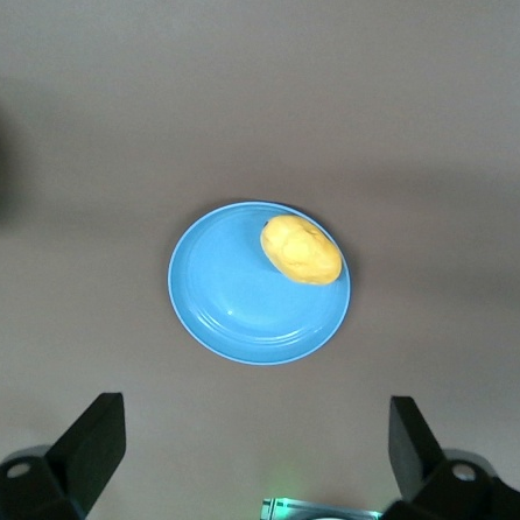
left-right and up-down from the tool axis to the potato (centimeters; count right and down as positive)	2.3, -1.9
forward gap from fingertips along the gripper's pointing direction to the potato (centimeters)	27.4
